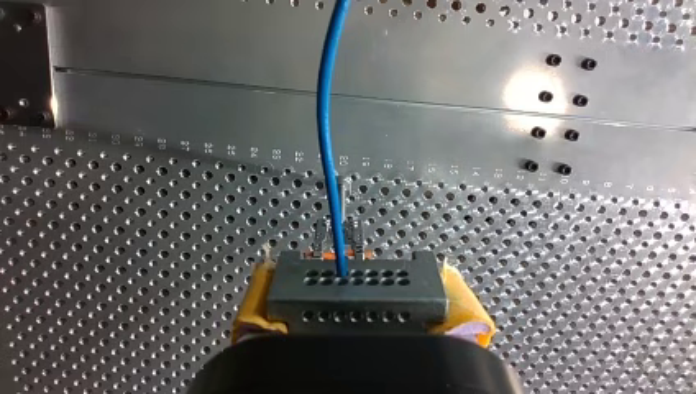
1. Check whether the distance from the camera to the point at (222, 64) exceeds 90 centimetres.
no
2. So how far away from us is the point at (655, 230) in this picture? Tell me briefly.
46.3 centimetres.
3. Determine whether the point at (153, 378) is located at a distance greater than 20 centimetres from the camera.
yes
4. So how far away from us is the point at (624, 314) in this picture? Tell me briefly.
The depth is 49.0 centimetres.
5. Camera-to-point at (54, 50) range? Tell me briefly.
Looks like 40.9 centimetres.
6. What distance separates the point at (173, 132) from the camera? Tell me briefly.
43.0 centimetres from the camera.
